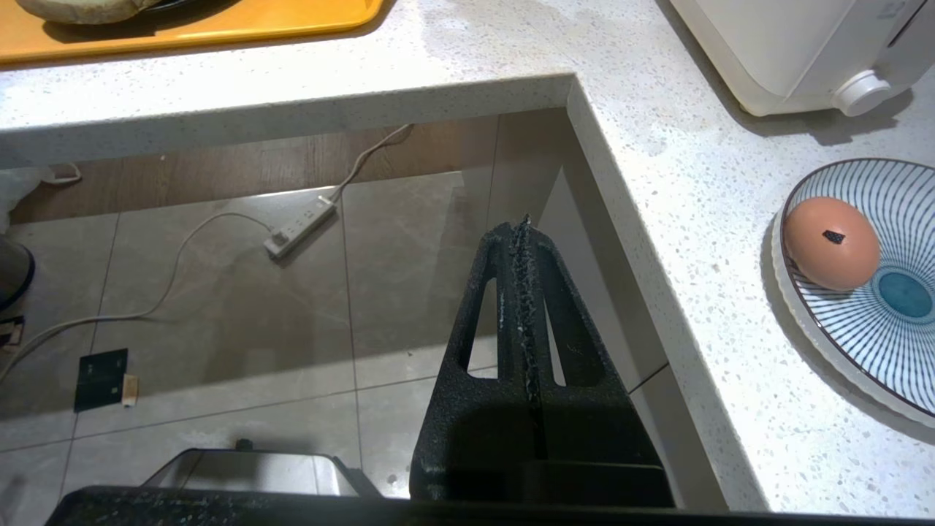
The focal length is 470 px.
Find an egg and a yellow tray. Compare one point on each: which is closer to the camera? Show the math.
Egg: pixel (833, 243), depth ≈ 26.1 cm
Yellow tray: pixel (37, 41), depth ≈ 36.7 cm
Depths: 26.1 < 36.7
Closer to the camera: egg
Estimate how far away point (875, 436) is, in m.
0.243
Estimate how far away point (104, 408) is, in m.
1.062
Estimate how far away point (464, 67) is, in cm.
37.4
